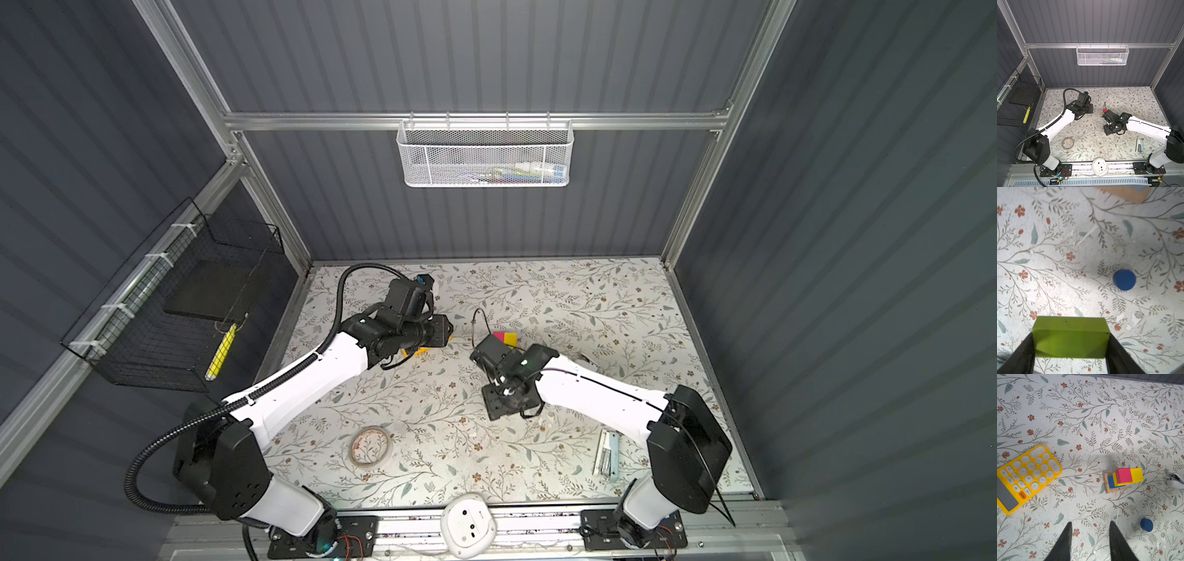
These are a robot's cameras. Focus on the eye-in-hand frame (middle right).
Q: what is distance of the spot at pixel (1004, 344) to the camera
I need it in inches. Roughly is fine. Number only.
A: 7
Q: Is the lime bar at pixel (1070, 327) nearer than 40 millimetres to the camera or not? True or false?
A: False
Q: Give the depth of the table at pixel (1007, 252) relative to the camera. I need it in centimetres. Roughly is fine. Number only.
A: 16
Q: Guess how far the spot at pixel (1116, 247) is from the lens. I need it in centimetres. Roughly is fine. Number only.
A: 17
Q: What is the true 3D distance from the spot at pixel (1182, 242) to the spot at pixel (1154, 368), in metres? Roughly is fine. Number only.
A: 0.21
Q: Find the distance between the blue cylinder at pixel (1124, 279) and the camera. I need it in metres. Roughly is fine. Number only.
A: 0.17
